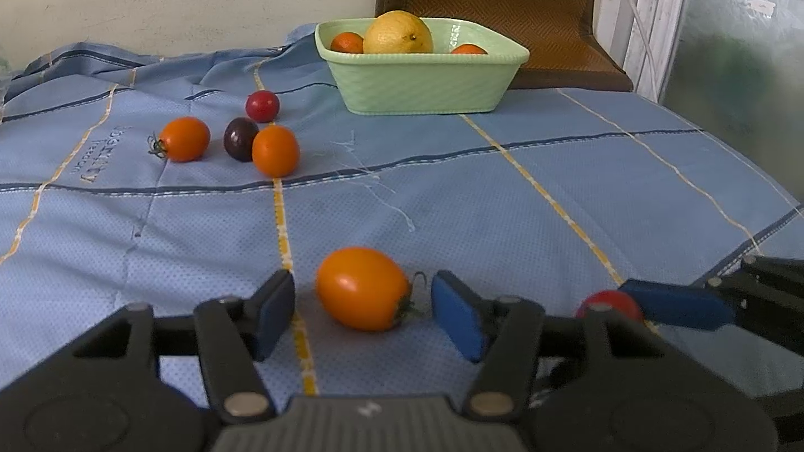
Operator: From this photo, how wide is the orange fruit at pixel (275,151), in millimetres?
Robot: Around 27 millimetres across.
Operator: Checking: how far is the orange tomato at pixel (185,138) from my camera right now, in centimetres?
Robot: It's 23.8 centimetres away.
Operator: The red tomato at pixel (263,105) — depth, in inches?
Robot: The depth is 11.7 inches.
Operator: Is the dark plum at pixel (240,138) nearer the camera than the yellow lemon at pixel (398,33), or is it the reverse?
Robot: the dark plum
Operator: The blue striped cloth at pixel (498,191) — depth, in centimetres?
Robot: 23.8 centimetres, roughly.
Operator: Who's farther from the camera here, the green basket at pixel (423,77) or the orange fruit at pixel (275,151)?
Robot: Looks like the green basket.
